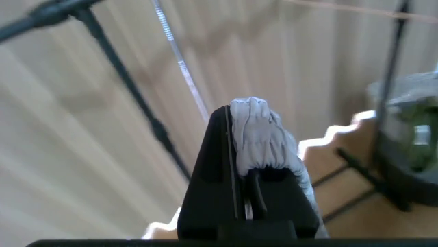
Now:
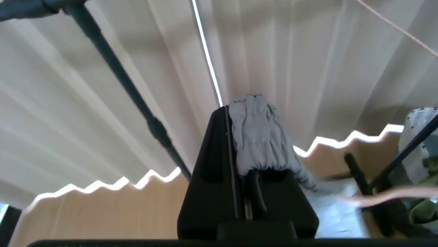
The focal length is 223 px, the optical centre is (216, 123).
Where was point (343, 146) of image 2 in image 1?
[329, 142]
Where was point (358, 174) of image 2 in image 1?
[353, 162]
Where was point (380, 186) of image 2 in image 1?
[379, 164]
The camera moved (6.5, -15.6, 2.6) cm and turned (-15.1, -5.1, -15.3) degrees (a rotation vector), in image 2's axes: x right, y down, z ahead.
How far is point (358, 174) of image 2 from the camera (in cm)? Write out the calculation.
Same point in image 1: (353, 162)
Lens distortion: small
Without the rotation = (353, 162) rotated by (15.1, 5.1, 15.3) degrees = (369, 142)
Shift in y = 142 − 174 = -32 px
Pixels from centre = 142 − 123 = 19 px
Depth = (focal length × move down − pixels from centre × move ahead) / shift = (223 × (-15.6) − 19 × 2.6) / (-32) = (-3478.8 − 49.4) / (-32) = -3528.2 / (-32) = 110.3 cm
